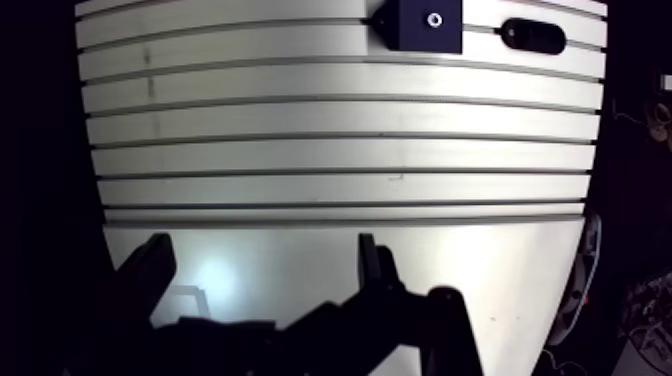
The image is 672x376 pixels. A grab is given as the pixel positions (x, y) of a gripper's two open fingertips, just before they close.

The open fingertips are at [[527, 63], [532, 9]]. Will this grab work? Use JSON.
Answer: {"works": true}

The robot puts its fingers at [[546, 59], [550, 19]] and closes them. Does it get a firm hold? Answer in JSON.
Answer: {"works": true}

